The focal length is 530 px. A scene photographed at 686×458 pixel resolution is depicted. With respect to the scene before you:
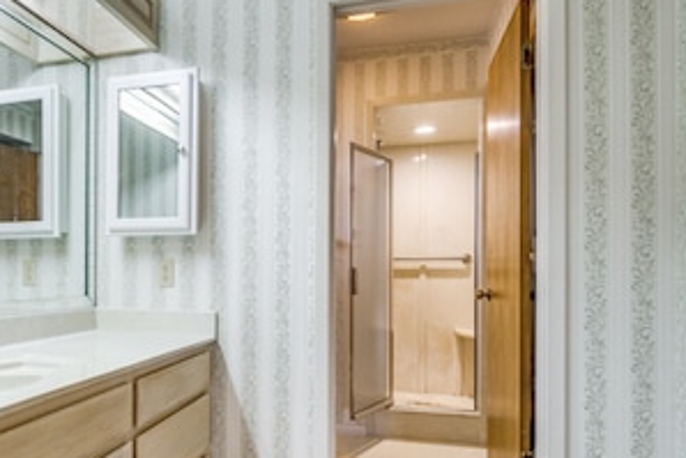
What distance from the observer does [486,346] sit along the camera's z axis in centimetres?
275

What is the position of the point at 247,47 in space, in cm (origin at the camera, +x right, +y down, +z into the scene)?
(-41, -70, 212)

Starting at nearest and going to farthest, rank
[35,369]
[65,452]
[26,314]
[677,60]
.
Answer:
[65,452] < [35,369] < [26,314] < [677,60]

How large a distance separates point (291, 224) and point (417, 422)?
196 centimetres

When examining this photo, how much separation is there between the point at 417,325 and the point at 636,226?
2486mm

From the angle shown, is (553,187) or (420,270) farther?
(420,270)

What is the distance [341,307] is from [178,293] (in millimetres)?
1373

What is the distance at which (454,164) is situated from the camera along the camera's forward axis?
435cm

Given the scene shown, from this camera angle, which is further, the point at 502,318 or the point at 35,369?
the point at 502,318

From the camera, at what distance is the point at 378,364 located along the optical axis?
140 inches

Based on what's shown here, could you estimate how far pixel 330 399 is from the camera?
1.97 metres

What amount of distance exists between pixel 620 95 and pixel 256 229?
4.26 feet

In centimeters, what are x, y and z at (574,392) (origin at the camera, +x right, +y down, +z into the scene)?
(75, 57, 189)

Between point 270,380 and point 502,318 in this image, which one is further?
point 502,318

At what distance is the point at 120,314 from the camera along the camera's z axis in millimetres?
2040

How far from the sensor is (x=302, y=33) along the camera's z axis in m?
2.10

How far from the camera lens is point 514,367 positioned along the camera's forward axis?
2.15m

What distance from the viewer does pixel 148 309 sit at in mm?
2051

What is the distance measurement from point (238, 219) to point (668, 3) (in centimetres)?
158

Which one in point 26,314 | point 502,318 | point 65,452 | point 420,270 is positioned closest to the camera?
point 65,452

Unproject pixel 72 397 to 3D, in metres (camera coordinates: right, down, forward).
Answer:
(-0.63, 0.39, 1.09)

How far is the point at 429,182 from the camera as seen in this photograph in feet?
14.3

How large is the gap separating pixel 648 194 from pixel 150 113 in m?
1.79
